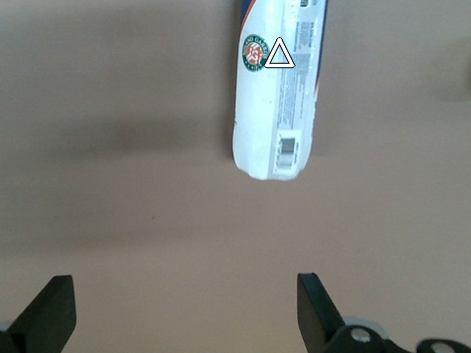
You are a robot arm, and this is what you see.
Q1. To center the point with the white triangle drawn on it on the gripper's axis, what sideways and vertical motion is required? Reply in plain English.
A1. Move 0.066 metres right and 0.114 metres up.

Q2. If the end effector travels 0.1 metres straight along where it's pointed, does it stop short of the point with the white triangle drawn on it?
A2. yes

